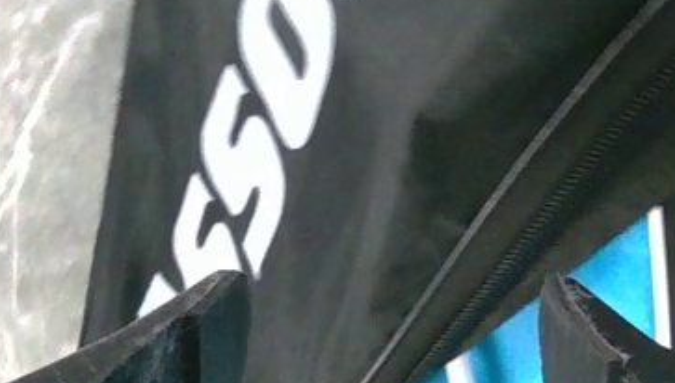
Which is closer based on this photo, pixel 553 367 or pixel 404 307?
pixel 553 367

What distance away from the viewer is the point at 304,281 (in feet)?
0.77

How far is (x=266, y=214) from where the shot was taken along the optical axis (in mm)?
246

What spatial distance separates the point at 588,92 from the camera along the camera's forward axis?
170 millimetres

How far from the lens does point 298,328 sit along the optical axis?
0.24 meters

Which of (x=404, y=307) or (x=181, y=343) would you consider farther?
(x=404, y=307)

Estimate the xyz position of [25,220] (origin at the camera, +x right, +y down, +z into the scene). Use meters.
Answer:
(-0.151, 0.014, 0.410)

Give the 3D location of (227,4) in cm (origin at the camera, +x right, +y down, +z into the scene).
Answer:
(-3.3, -5.7, 25.3)

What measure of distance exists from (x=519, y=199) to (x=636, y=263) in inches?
1.37

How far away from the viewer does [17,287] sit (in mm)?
421

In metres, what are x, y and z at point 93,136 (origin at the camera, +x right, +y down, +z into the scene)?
(-0.104, -0.024, 0.363)

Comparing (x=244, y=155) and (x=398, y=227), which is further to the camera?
(x=244, y=155)

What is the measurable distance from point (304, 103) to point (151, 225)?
0.10 metres

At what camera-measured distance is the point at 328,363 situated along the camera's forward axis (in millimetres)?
228

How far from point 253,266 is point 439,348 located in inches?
2.87

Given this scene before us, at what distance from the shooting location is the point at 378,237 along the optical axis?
0.21 m

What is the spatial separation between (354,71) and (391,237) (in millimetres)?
44

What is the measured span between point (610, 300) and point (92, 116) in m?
0.25

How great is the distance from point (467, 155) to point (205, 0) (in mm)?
116

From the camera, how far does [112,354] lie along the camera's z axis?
0.10m

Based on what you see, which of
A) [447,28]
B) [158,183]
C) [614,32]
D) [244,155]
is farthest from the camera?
[158,183]

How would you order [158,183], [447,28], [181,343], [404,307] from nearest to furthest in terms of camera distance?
[181,343]
[447,28]
[404,307]
[158,183]

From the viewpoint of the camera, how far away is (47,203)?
0.40m
